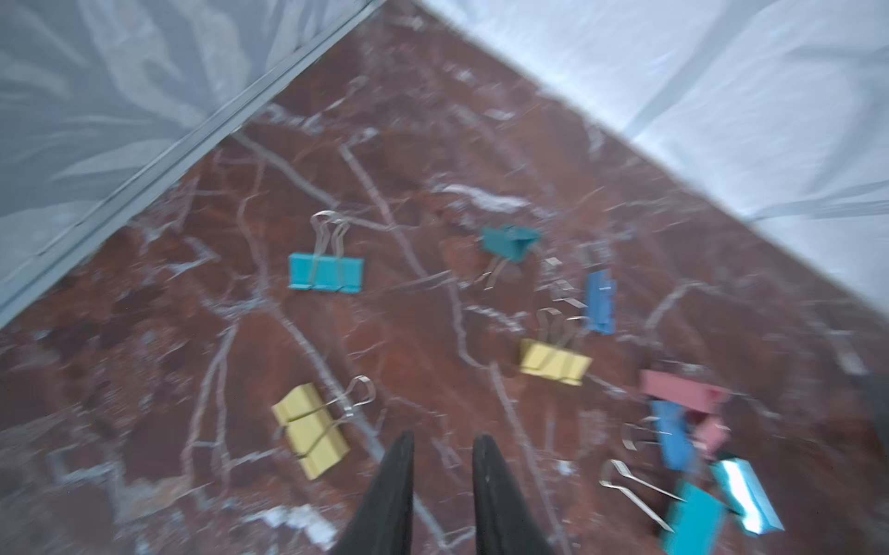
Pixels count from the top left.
- Which way to the teal clip @ (x=322, y=272) from the tool tip, left or right? Reply in plain English.
- The teal clip @ (x=322, y=272) is positioned to the gripper's left.
- How far apart sideways are the gripper tips and the yellow clip @ (x=316, y=440), and in what direction? Reply in plain English.
- I need to move sideways to line up with the yellow clip @ (x=316, y=440), and the move is 80 mm left.
- gripper pushed 110 mm where it points... still short of the teal clip @ (x=322, y=272)?
- yes
- What's the remaining forward stroke to the yellow clip @ (x=316, y=440)? Reply in plain English.
- Measured along the approach axis, the fingertips are short of the yellow clip @ (x=316, y=440) by 69 mm.
